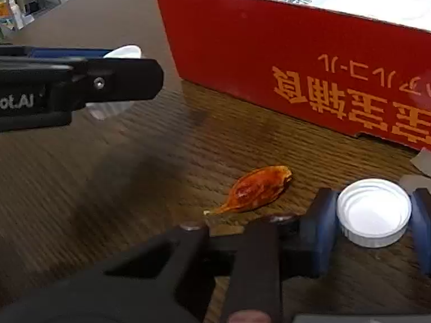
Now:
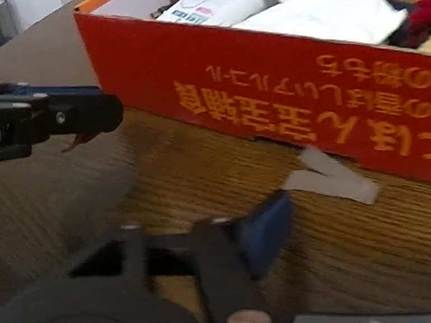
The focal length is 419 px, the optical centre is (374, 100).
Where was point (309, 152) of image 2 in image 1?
[422, 156]
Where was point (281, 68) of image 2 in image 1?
[411, 65]
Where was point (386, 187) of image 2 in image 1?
out of view
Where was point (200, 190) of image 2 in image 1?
[299, 188]
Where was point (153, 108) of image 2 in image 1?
[237, 92]
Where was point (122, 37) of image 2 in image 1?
[214, 12]
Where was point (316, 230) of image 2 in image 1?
out of view
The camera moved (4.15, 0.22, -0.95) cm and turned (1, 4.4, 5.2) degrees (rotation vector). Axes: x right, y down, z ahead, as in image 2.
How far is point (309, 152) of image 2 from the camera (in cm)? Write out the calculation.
Match in image 1: (422, 156)
Lens distortion: small
With the camera's turn undone = (422, 156) rotated by (-1, -4.4, -5.2) degrees = (395, 160)
Parallax in x = 395 − 309 = 86 px
Pixels from centre = 395 − 374 = 21 px
Depth = (focal length × move right − pixels from centre × move ahead) ÷ parallax = (419 × 4.15 − 21 × (-0.95)) ÷ 86 = (1738.85 − (-19.95)) ÷ 86 = 1758.8 ÷ 86 = 20.5 cm
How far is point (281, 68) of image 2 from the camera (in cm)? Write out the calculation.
Match in image 1: (411, 65)
Lens distortion: small
With the camera's turn undone = (411, 65) rotated by (-1, -4.4, -5.2) degrees = (376, 71)
Parallax in x = 376 − 281 = 95 px
Pixels from centre = 376 − 374 = 2 px
Depth = (focal length × move right − pixels from centre × move ahead) ÷ parallax = (419 × 4.15 − 2 × (-0.95)) ÷ 95 = (1738.85 − (-1.9)) ÷ 95 = 1740.75 ÷ 95 = 18.3 cm
